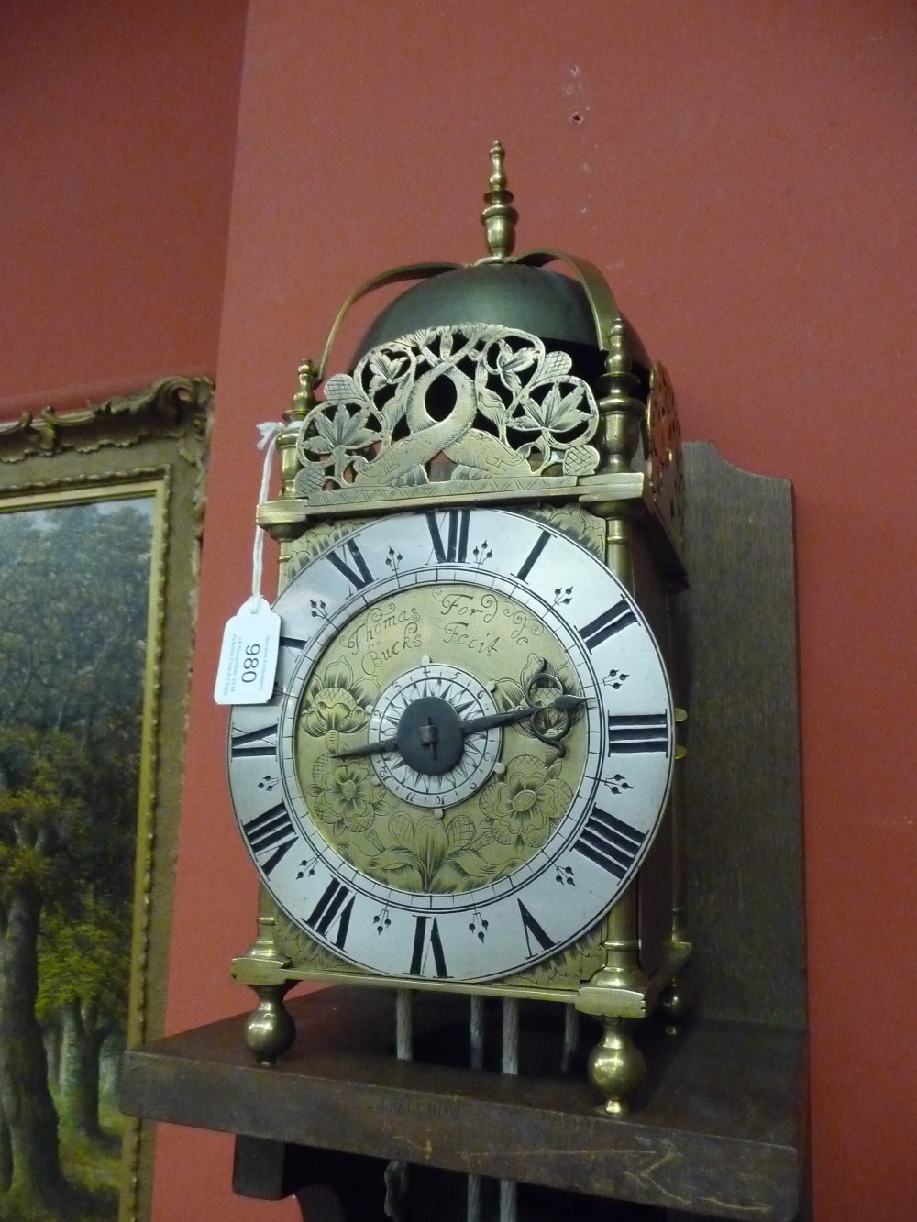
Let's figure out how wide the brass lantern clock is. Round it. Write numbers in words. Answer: Fourteen centimetres
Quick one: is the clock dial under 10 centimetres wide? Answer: No
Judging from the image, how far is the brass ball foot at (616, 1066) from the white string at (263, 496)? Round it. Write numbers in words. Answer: Twenty-six centimetres
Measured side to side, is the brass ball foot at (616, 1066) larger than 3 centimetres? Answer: No
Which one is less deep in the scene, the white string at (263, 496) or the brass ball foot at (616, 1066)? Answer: The brass ball foot
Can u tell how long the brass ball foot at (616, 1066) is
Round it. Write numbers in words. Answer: Three centimetres
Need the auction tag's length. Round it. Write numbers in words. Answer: Four centimetres
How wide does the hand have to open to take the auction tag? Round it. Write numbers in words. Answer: Two centimetres
